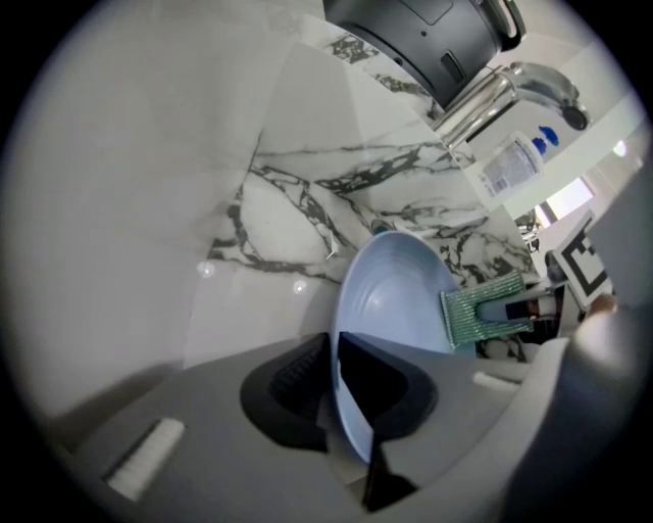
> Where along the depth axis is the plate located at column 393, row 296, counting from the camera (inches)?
6.2 in
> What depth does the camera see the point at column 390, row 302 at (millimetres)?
152 mm
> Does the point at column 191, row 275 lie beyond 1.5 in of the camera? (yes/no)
yes
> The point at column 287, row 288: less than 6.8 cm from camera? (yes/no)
no
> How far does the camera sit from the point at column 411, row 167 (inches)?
6.1 in
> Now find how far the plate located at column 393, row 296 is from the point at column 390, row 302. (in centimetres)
0.9 cm
